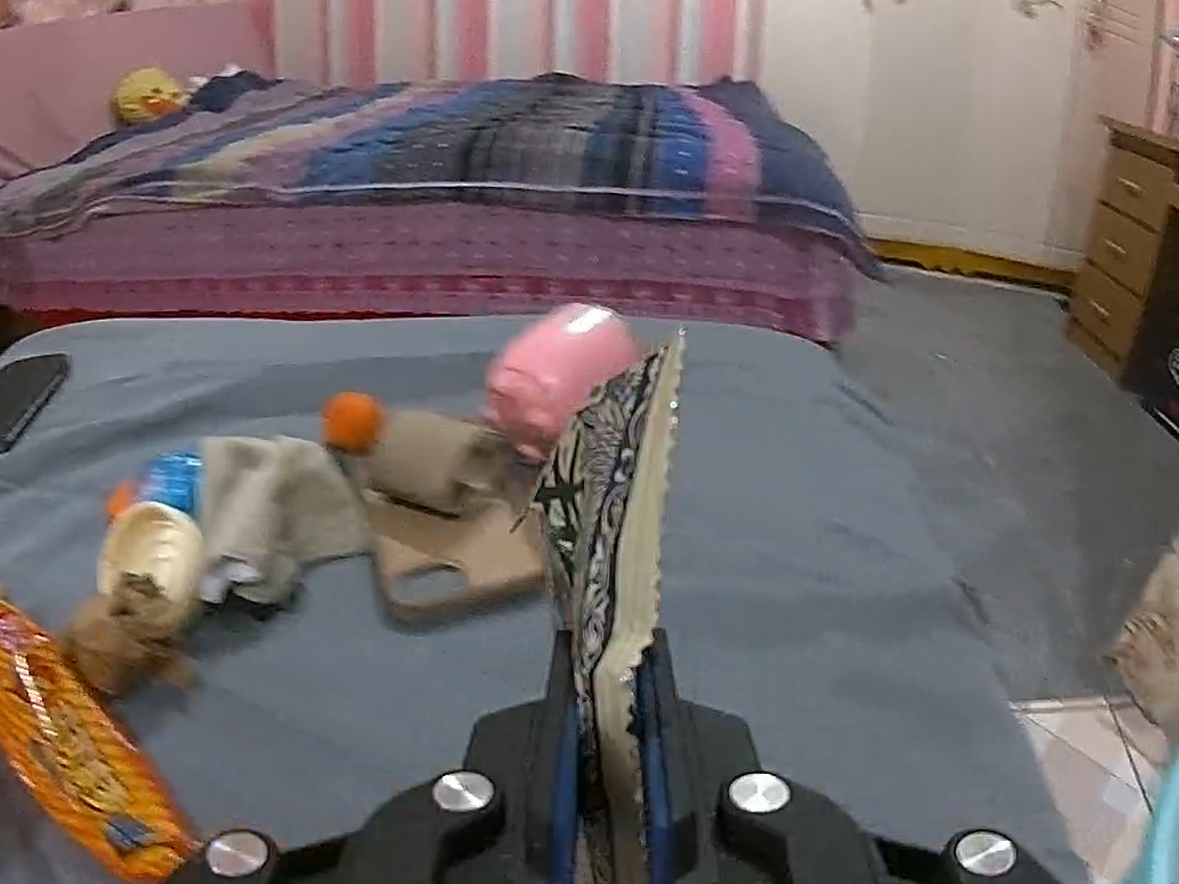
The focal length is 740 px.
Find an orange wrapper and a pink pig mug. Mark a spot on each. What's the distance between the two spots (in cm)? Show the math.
Orange wrapper: at (48, 722), depth ≈ 20.4 cm
Pink pig mug: at (573, 350), depth ≈ 38.7 cm
Difference in the image plane ≈ 24.7 cm
Depth difference = 38.7 − 20.4 = 18.3 cm
Total distance = √(difference in the image plane² + depth difference²) = √(24.7² + 18.3²) = 30.7 cm
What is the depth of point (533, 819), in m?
0.07
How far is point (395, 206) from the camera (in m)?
1.24
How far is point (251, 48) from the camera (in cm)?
271.7
